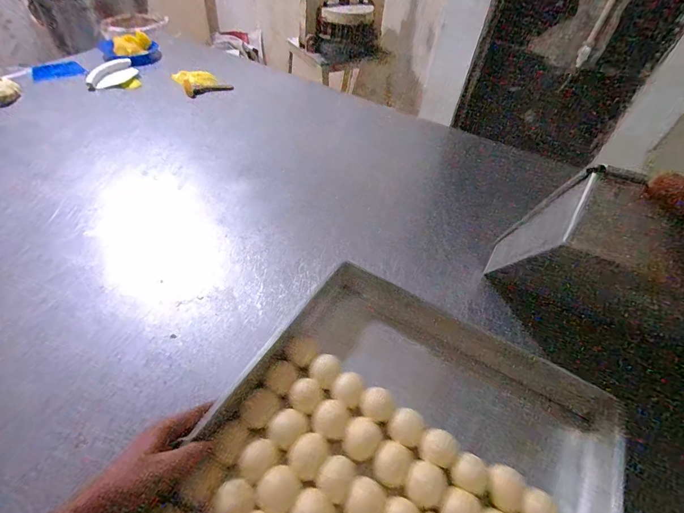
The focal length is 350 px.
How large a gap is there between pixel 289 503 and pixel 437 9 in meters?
2.192

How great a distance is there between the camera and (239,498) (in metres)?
0.362

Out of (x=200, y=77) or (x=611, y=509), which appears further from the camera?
(x=200, y=77)

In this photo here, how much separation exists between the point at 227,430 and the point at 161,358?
16.2 cm

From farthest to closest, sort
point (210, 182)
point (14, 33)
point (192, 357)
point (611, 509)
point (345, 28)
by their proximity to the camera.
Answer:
point (14, 33), point (345, 28), point (210, 182), point (192, 357), point (611, 509)

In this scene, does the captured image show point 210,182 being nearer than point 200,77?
Yes

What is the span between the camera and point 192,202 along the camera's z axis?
0.694m

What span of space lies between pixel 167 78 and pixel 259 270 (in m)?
0.822

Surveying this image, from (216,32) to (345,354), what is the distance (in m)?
2.684

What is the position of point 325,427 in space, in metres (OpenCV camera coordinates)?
(-0.020, 0.207, 0.426)

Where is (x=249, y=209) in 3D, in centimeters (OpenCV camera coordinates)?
(-18.5, -9.5, 70.5)

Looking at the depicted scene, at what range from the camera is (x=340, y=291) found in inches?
20.95

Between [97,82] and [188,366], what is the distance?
0.900 meters

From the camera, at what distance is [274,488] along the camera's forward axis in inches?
14.79

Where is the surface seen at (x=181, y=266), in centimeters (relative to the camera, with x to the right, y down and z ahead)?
(-27.1, 1.7, 59.4)

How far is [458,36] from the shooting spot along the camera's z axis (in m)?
1.841

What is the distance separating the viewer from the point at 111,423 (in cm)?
42.4

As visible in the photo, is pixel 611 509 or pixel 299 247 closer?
pixel 611 509

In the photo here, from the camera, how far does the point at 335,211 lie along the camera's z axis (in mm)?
724

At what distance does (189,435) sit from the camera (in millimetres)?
360

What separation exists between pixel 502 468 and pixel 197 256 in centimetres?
53.6

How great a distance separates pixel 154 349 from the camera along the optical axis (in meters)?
0.489

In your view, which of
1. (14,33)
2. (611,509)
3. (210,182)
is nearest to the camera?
(611,509)
